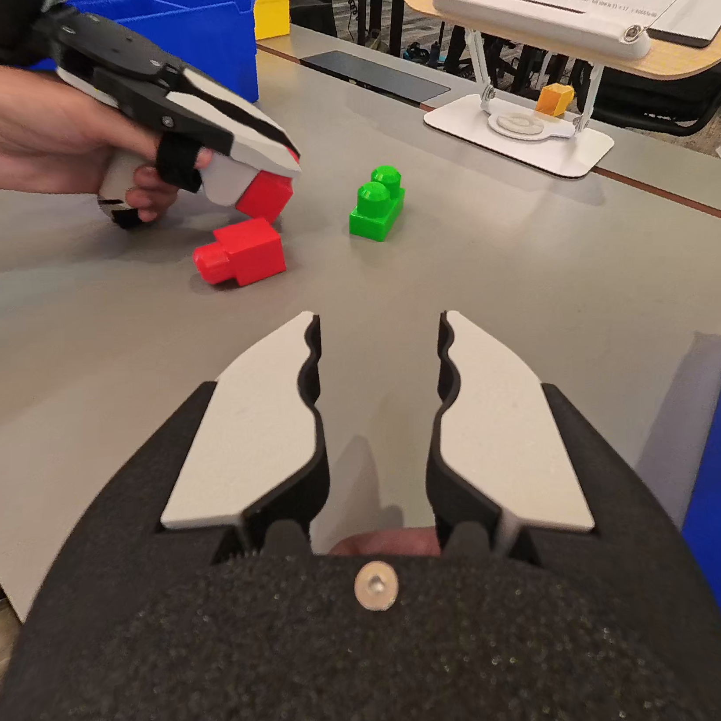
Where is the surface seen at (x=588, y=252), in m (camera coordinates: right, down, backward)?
(0.210, -0.099, -0.306)

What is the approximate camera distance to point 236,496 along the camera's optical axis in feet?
0.22

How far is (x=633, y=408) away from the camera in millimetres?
214

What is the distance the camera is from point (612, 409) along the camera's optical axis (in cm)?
21.4

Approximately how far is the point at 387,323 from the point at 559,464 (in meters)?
0.19

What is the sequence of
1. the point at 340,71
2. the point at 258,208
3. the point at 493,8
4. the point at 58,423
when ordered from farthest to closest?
the point at 340,71 > the point at 493,8 > the point at 258,208 > the point at 58,423

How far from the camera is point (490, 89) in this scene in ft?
1.53

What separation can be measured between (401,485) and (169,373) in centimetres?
15.3

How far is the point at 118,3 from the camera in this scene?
45.2 cm

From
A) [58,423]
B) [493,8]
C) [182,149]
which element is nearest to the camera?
[58,423]

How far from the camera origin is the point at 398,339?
0.24 meters

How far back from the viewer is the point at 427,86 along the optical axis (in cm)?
54.5

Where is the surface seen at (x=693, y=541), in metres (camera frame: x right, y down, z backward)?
(0.155, 0.083, -0.159)

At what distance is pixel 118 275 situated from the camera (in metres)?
0.27

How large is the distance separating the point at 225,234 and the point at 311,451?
0.23m

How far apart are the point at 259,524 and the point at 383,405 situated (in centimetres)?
14.9

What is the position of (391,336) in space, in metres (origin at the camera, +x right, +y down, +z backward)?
(0.023, -0.017, -0.244)

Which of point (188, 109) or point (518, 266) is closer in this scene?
point (188, 109)

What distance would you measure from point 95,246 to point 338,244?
0.19 metres

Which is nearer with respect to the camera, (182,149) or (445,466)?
(445,466)

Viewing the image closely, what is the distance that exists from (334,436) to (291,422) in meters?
0.12

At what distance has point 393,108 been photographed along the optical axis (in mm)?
483

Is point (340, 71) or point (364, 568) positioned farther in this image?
point (340, 71)
